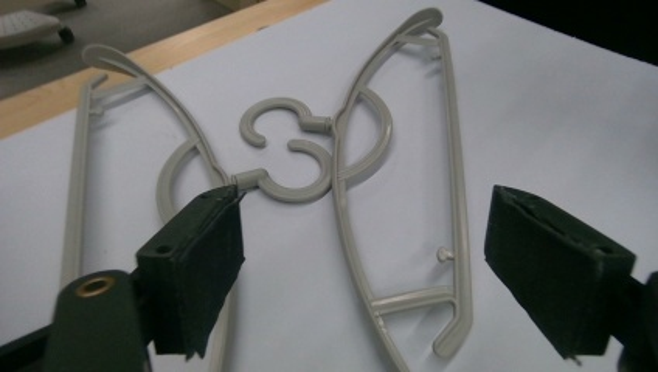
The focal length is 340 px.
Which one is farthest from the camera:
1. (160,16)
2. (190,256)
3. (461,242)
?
(160,16)

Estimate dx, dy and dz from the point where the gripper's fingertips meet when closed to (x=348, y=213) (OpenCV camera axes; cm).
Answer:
(0.4, 1.2, 13.5)

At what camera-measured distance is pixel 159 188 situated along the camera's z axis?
0.254 meters

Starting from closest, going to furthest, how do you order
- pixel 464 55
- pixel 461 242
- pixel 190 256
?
pixel 190 256, pixel 461 242, pixel 464 55

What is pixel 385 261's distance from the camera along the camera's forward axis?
0.226 meters

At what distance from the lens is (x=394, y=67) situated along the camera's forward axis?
0.364 meters

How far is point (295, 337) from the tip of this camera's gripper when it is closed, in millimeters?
118

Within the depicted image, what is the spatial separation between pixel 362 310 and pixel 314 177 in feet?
0.358

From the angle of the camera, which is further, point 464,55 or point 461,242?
point 464,55

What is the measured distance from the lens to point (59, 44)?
145.9 cm

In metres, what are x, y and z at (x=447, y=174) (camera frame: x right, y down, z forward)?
(0.096, -0.010, 0.274)

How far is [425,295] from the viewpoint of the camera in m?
0.209

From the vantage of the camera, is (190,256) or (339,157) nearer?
(190,256)

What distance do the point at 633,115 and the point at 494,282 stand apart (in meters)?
0.250

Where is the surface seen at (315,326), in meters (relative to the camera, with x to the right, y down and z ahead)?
(-0.008, 0.083, 0.199)

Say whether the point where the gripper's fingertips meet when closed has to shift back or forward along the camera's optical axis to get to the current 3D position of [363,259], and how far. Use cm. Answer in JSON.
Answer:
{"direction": "forward", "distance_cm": 11.3}

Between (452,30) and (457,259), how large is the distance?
0.316 metres

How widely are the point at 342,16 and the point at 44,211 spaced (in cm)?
37.7

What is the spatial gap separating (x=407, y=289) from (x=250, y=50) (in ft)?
1.005

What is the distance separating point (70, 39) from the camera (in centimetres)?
147.3

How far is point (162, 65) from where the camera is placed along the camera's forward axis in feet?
1.215

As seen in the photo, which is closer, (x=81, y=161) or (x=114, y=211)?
(x=114, y=211)

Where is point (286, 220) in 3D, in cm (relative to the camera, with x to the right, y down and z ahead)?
(-3.1, 2.5, 24.3)

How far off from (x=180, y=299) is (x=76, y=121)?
1.006ft

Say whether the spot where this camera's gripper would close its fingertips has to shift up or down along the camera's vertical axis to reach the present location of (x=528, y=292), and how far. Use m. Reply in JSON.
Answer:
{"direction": "down", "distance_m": 0.018}

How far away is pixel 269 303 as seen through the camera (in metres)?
0.207

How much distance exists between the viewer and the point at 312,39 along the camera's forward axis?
395mm
